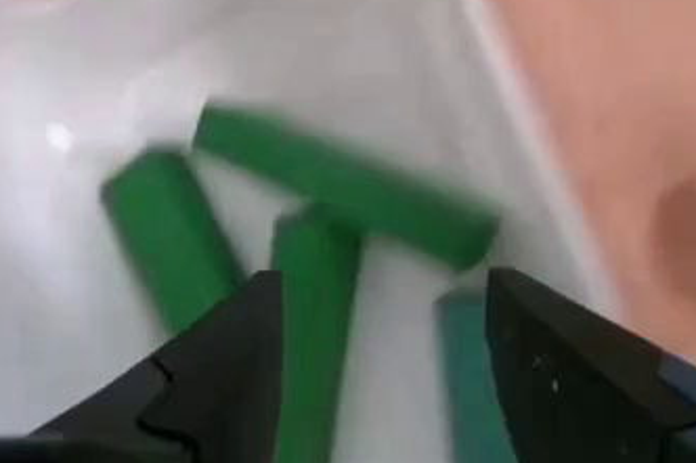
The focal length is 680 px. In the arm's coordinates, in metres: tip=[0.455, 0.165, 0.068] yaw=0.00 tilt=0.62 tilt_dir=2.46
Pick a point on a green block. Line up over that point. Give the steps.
Green block: at (390, 202)
Going straight down, the gripper lands at: (502, 258)
Error right in the picture ≈ -0.022 m
Error up in the picture ≈ 0.014 m
Picture right, in the arm's axes = (cos(yaw), sin(yaw)) = (cos(0.00), sin(0.00)) = (1.000, 0.000)
Picture up, in the arm's axes = (-sin(yaw), cos(yaw)) = (0.000, 1.000)
Move = error right × picture right + error up × picture up = -0.022 × (1.000, 0.000) + 0.014 × (0.000, 1.000) = (-0.022, 0.014) m
New position = tip + move = (0.455, 0.165) + (-0.022, 0.014) = (0.433, 0.179) m
Length of the move = √((-0.022)² + 0.014²) = 0.026 m
Lined up already (within 0.02 m)? 0.026 ≥ 0.02, so no
